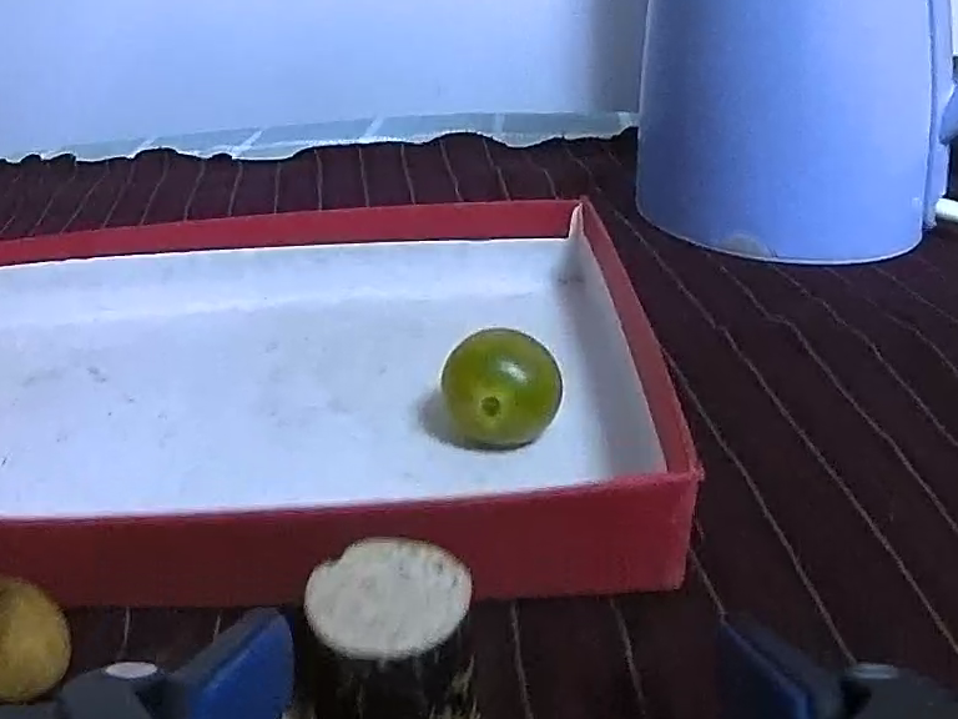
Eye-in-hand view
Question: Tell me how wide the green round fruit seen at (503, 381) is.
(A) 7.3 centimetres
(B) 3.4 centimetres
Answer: (B)

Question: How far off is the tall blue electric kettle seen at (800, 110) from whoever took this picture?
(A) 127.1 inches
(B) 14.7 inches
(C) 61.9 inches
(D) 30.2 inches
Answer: (B)

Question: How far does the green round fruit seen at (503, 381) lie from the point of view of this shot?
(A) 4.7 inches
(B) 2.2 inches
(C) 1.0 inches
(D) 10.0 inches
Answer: (D)

